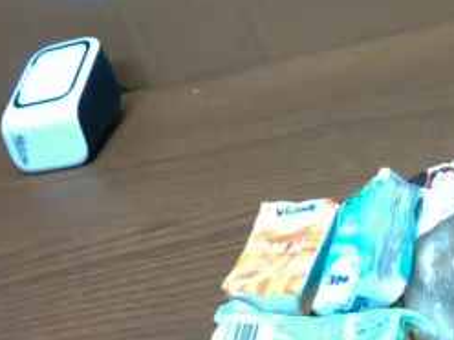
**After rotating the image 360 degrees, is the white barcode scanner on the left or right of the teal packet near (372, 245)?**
Left.

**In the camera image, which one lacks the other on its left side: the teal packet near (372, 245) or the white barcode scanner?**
The white barcode scanner.

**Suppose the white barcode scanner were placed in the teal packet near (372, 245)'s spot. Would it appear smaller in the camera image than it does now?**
No.

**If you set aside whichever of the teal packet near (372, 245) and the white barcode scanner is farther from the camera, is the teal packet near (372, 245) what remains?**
Yes.

